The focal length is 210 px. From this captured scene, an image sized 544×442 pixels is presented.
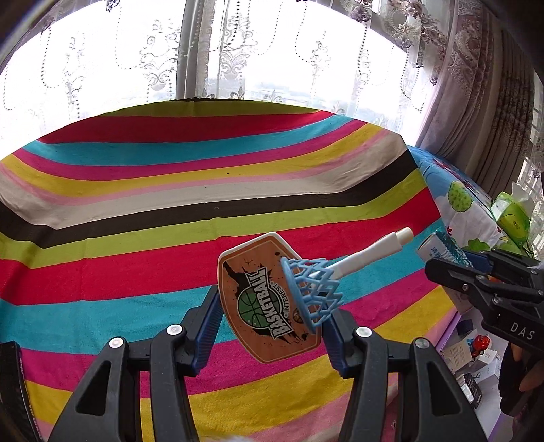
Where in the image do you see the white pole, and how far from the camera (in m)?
(370, 253), 0.110 m

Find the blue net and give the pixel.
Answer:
[311, 292]

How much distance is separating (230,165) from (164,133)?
18.1 centimetres

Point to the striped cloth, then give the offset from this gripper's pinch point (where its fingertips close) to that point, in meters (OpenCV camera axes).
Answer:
[142,211], offset (-0.196, -0.072, 0.155)

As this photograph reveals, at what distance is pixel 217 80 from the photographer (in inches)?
16.54

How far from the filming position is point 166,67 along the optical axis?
0.36m

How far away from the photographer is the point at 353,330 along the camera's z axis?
0.253ft

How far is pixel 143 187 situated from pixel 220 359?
32.8 cm

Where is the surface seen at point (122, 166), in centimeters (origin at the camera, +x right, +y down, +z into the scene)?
(-31.7, -14.8, 35.7)

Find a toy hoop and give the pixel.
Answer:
[261, 299]

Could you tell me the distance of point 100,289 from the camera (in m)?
0.17

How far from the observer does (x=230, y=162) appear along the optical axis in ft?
1.44

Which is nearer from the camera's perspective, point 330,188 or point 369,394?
point 369,394

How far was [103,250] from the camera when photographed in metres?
0.21

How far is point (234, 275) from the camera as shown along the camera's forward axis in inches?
4.15

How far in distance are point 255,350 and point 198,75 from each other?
1.897ft

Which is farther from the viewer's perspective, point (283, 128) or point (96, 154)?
point (283, 128)

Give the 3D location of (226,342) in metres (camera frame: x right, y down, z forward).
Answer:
(-0.038, 0.096, 0.167)

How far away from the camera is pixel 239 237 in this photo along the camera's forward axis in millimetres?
271

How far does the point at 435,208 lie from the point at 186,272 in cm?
44.1

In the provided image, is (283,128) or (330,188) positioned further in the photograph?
(283,128)
